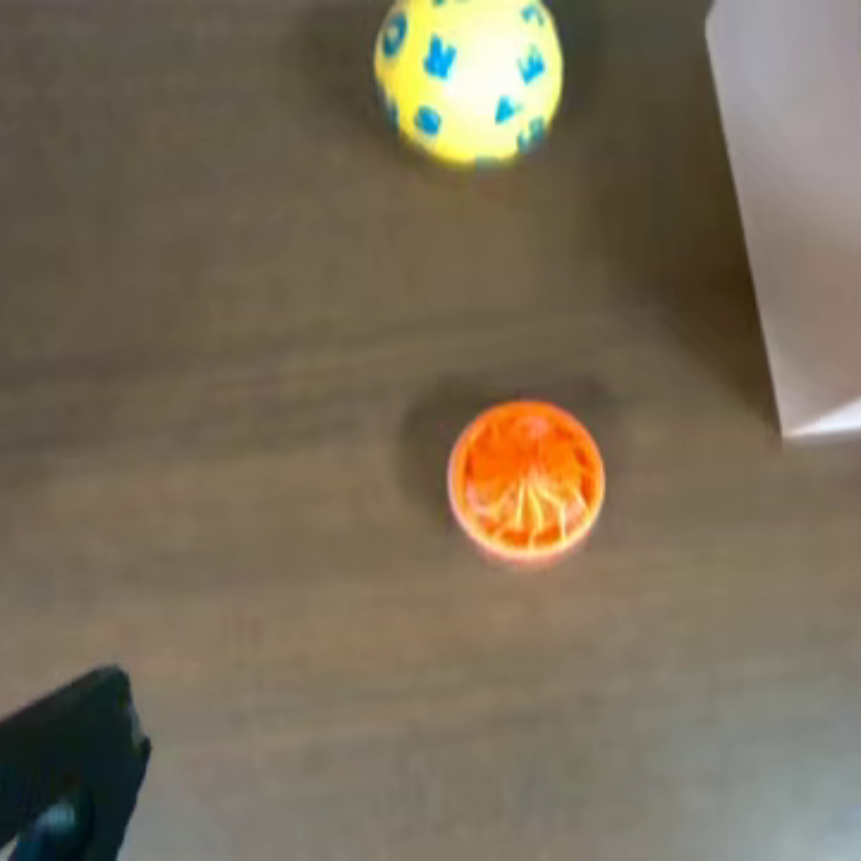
Q1. Does the hand's line of travel pass the orange ridged disc @ (527, 467) at a distance of 2.7 cm or less?
A1. no

Q2. Is the yellow ball @ (469, 51) positioned to the left or right of the gripper in this frame?
A2. left

Q3. Looking at this photo, what's the depth of the orange ridged disc @ (527, 467), in centimetres? A rough figure will do.
A3. 25 cm

Q4. Project the fingertip-to-yellow ball @ (469, 51) vector onto the approach axis: how long is it, in centimetres? A rough figure will do.
A4. 21 cm

Q5. Please tell me how far I should go up or down in the gripper's frame to center on the yellow ball @ (469, 51). Give it in centimetres. A rough figure will do.
A5. up by 7 cm

